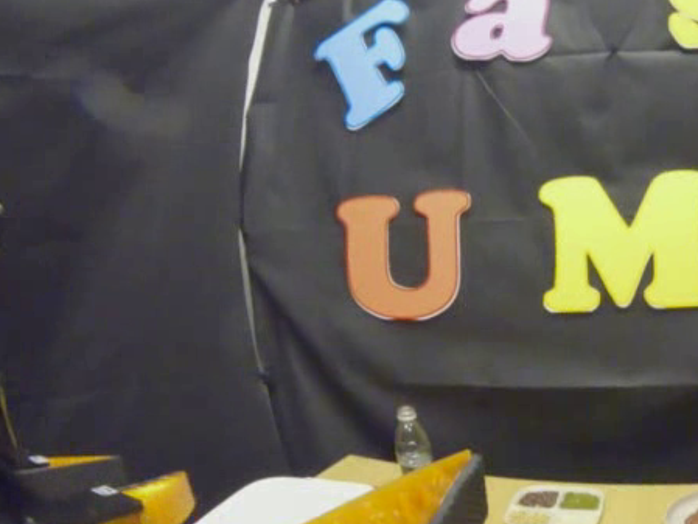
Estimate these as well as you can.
**Question:** How much extra depth does the spot at pixel (476,146) have over the spot at pixel (683,176) (mm)?
**Answer:** 223 mm

**Question:** Please give distance of the spot at pixel (577,125) from the spot at pixel (476,146). (in mm)
**Answer:** 221 mm

**Question:** If I'm looking through this camera, how far away is the spot at pixel (577,125) (mm)?
**Answer:** 913 mm

**Question:** Who's farther from the camera here, the spot at pixel (468,373) or the spot at pixel (649,140)?
**Answer:** the spot at pixel (468,373)

**Question:** what's the real distance the spot at pixel (683,176) to the spot at pixel (599,25)
(in mm)
**Answer:** 439 mm

**Question:** What is the depth value of the spot at pixel (599,25) (mm)?
**Answer:** 889 mm

**Question:** From the camera, how far is the spot at pixel (565,406) (mm)?
**Answer:** 897 mm

